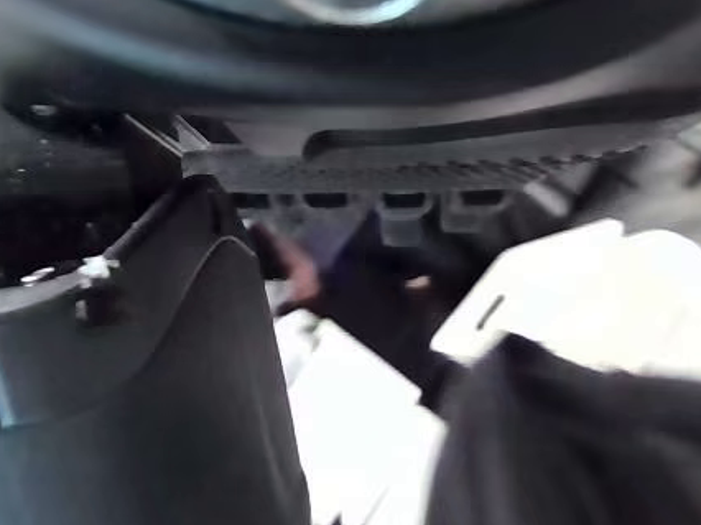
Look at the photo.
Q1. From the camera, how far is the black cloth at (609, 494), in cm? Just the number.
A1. 12.7

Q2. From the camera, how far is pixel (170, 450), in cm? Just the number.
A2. 6.3

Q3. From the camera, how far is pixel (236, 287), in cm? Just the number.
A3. 7.6

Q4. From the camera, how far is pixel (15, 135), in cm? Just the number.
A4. 6.1

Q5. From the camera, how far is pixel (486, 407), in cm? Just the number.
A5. 17.5

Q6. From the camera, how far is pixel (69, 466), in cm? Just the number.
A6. 5.3

